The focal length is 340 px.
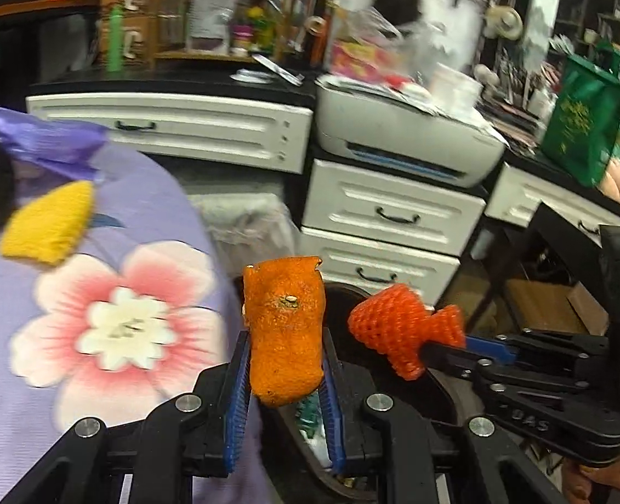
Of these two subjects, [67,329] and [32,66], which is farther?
[32,66]

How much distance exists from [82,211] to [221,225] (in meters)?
0.534

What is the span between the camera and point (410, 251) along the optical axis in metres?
0.830

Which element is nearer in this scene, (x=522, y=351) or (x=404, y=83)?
(x=522, y=351)

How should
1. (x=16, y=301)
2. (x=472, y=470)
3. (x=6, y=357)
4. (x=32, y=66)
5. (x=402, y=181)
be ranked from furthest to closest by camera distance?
(x=32, y=66) → (x=402, y=181) → (x=16, y=301) → (x=6, y=357) → (x=472, y=470)

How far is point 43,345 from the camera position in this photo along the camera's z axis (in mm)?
151

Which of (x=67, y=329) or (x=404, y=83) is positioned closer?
(x=67, y=329)

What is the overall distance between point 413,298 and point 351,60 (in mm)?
628

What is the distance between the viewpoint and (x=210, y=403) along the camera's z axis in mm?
77

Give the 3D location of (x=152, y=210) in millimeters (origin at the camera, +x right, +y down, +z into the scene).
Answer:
(-144, -38, 282)

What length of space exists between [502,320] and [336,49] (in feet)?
3.036

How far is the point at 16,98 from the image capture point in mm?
892

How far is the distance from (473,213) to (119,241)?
0.769 m

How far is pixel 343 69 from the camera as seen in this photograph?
26.17 inches

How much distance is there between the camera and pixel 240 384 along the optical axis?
8.6 centimetres

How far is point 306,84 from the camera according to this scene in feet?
2.267

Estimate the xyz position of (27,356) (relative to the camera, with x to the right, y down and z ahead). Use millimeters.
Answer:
(-168, 63, 142)

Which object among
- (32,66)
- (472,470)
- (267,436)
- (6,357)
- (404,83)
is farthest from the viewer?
(32,66)

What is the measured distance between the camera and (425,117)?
1.931ft

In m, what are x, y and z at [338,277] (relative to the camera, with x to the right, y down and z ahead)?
(0.076, 0.067, 0.891)

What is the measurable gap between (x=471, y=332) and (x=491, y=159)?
1.831ft

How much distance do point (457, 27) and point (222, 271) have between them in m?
1.079

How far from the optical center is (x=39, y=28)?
2.567 feet
